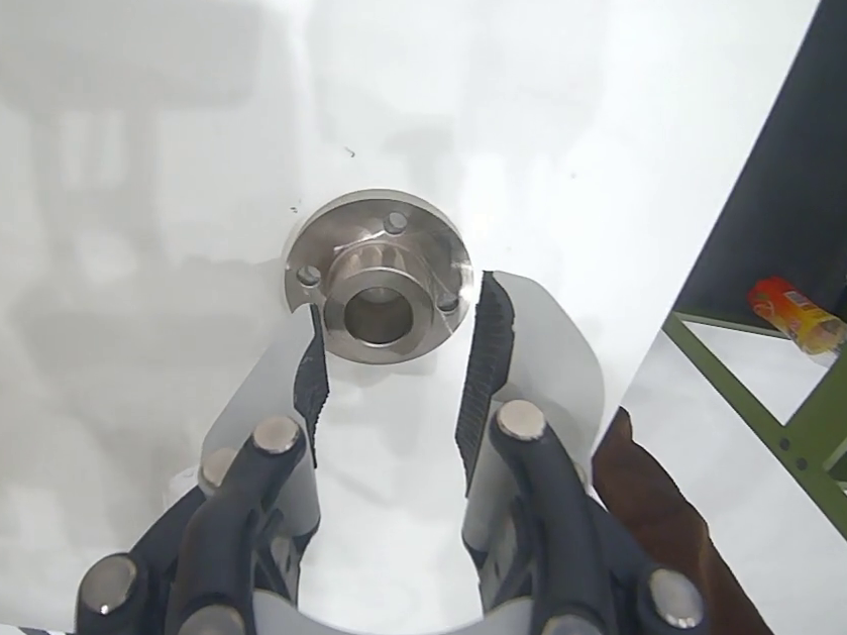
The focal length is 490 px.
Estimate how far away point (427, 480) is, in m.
0.199
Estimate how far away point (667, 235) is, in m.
0.143
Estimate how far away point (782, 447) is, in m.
0.462
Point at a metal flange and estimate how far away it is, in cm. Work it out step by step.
Pixel: (378, 308)
Endpoints: (322, 208), (438, 344)
Span in pixels = sqrt((438 - 322)^2 + (344 - 208)^2) = 179 px
True span: about 4.8 cm
Distance = focal length * true span / span in pixels = 490 * 4.8 / 179 = 13.1 cm
